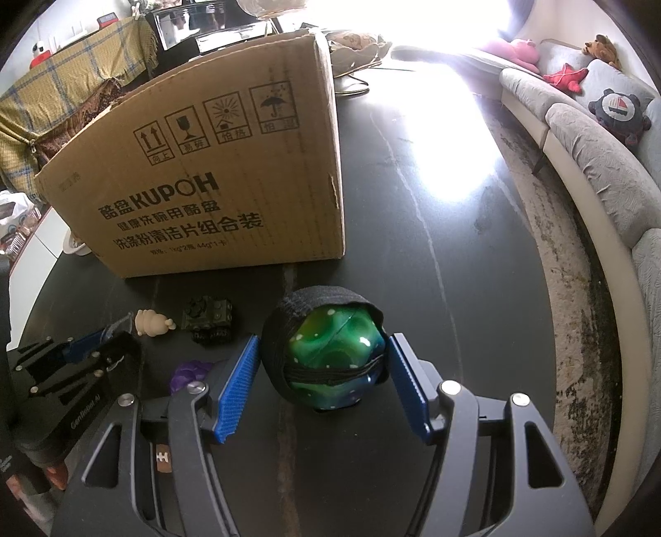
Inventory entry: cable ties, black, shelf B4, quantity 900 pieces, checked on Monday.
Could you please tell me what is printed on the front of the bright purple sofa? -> The sofa is actually light grey and cream rather than purple, and no print is visible on it.
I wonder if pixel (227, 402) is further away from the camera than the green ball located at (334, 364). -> No.
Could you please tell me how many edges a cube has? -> 12 edges
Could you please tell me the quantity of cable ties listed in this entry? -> 900 pieces
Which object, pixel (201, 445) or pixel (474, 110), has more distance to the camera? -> Pixel (474, 110).
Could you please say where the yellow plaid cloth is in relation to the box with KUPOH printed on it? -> The plaid cloth is behind the box, toward the upper left of the view.
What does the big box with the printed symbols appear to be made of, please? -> It appears to be made of brown corrugated cardboard.
